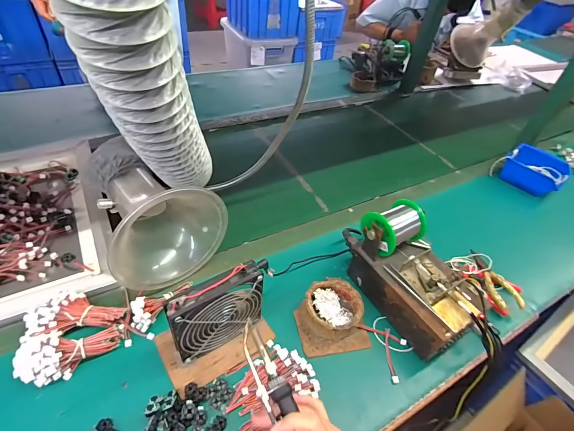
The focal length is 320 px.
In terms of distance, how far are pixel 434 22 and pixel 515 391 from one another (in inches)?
44.76

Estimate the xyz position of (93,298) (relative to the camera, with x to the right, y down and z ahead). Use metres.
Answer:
(-0.281, 0.120, 0.466)

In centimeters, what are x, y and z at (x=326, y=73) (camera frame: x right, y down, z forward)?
(17.0, -60.9, 137.2)

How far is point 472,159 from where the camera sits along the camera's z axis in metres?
1.08

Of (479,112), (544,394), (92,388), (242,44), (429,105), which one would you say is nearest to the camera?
(92,388)

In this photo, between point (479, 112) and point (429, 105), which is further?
point (429, 105)

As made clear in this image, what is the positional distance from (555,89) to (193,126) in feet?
3.07

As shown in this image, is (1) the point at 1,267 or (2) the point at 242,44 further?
(2) the point at 242,44

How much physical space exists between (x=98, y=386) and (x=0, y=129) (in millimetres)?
1371

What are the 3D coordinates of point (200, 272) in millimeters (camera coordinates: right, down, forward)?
(-144, 95, 533)

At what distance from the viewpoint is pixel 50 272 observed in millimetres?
513

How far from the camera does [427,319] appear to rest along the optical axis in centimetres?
43.6

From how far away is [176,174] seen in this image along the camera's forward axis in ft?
1.43

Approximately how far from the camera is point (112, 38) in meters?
0.23

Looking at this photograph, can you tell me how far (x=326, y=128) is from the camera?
2.878 ft

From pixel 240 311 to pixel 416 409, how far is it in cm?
26.2

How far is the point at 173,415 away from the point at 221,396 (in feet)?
0.19

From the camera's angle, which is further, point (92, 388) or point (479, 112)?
point (479, 112)

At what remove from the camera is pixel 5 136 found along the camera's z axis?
4.218ft

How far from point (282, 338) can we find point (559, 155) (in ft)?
3.39

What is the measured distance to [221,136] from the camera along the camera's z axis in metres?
0.87

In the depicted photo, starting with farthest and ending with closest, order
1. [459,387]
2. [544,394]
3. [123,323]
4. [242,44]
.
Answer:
1. [242,44]
2. [544,394]
3. [459,387]
4. [123,323]

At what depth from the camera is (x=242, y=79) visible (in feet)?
3.69
